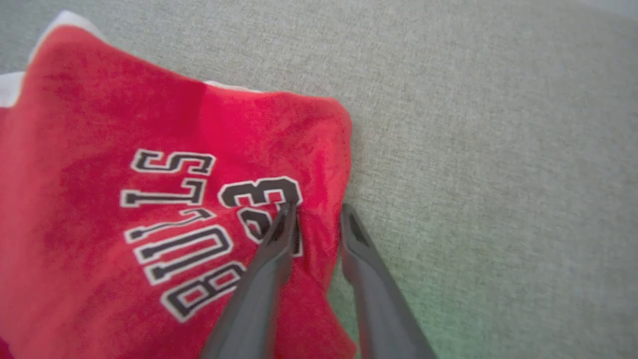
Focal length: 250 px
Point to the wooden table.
I don't see any wooden table in this image.
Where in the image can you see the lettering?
(184,224)
